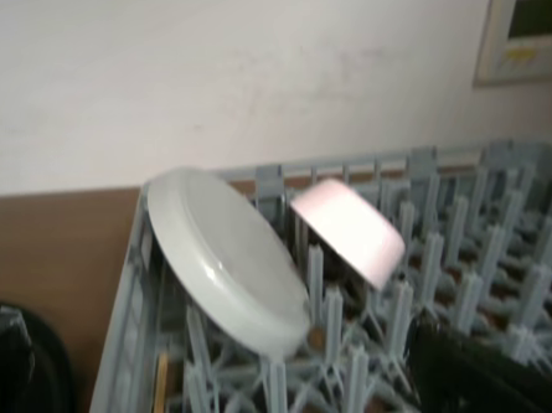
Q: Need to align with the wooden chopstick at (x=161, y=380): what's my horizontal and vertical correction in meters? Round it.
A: 0.05 metres to the left, then 0.22 metres down
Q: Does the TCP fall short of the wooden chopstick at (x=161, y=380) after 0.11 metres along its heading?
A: Yep
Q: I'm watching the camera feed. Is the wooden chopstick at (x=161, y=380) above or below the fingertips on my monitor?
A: Below
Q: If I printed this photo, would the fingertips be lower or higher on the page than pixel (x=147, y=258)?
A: Lower
